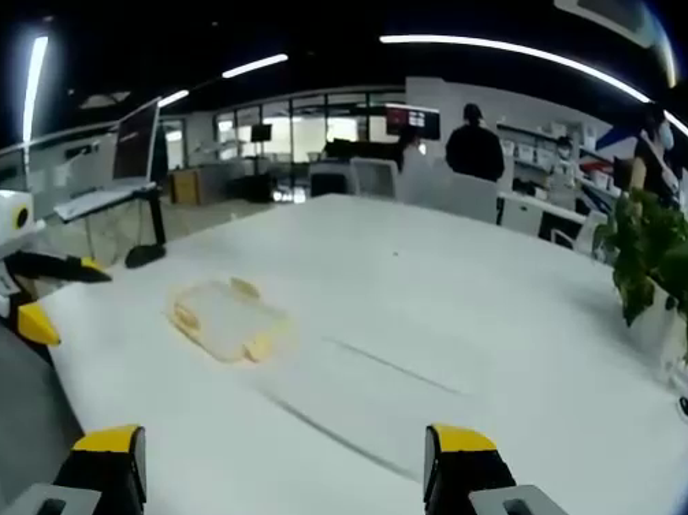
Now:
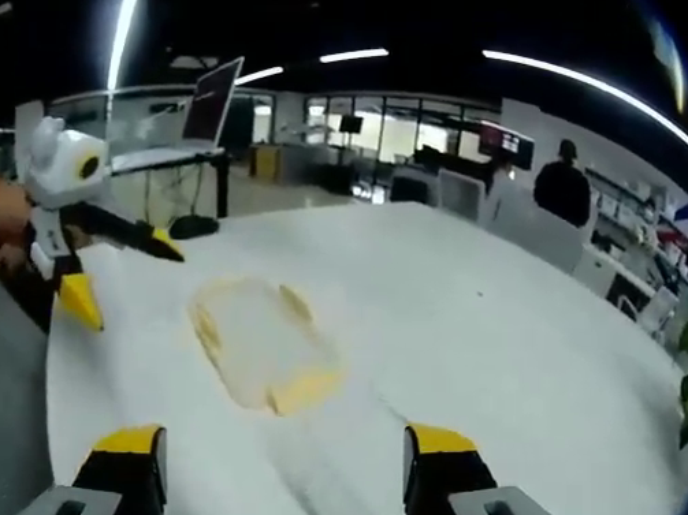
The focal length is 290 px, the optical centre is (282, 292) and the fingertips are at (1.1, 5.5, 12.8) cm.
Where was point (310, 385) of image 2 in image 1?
[273, 339]
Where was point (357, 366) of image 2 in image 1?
[304, 320]
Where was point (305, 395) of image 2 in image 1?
[271, 346]
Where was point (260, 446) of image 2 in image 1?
[246, 384]
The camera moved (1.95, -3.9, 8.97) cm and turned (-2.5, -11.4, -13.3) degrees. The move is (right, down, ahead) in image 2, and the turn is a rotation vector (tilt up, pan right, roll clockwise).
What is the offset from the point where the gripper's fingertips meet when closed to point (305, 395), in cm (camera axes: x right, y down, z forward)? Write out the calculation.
Same point in image 1: (271, 346)
Lens distortion: too large to triangulate
Depth ≈ 23.4 cm
Right of the camera ≈ 1.9 cm
Down from the camera ≈ 8.8 cm
Offset = (right, down, depth) - fingertips = (1.9, 8.8, 23.4) - (1.1, 5.5, 12.8) = (0.8, 3.3, 10.6) cm
Would the fingertips close on that exact spot? no
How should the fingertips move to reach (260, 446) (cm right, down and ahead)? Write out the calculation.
Same point in image 1: (246, 384)
Lens distortion: too large to triangulate
Depth ≈ 18.9 cm
Right of the camera ≈ -1.6 cm
Down from the camera ≈ 11.2 cm
Offset = (right, down, depth) - fingertips = (-1.6, 11.2, 18.9) - (1.1, 5.5, 12.8) = (-2.7, 5.7, 6.1) cm
Would the fingertips close on that exact spot? no
